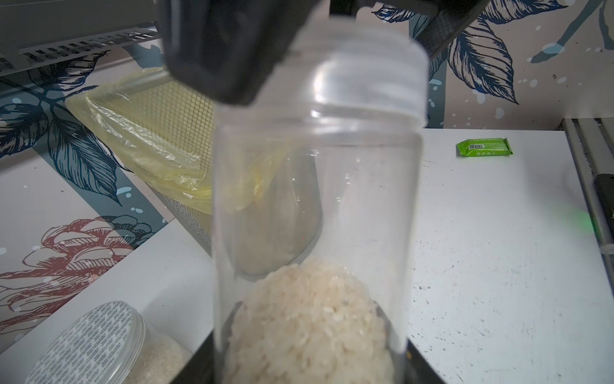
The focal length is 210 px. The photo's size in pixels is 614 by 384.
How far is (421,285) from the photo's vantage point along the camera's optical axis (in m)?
0.274

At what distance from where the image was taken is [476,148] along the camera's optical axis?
16.98 inches

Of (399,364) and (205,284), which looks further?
(205,284)

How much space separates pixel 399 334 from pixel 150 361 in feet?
0.838

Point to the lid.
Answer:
[365, 76]

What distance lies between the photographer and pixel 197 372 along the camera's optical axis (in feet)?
0.200

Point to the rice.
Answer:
(312, 319)

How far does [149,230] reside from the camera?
542 millimetres

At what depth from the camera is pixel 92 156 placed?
0.450m

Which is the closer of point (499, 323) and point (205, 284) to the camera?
point (499, 323)

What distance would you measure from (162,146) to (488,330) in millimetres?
362

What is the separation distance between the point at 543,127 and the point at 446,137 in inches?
7.82

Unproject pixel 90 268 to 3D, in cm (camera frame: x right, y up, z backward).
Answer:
(-46.5, -16.3, -46.5)

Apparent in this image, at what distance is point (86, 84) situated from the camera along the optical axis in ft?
1.410

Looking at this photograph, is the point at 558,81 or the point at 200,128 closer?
the point at 200,128

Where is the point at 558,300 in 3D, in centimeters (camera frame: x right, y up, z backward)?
(26.8, -11.2, -22.8)

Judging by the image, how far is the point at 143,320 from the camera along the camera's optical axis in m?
0.210

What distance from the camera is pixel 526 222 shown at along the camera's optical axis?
30.2 cm

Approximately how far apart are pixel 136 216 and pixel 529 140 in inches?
34.44
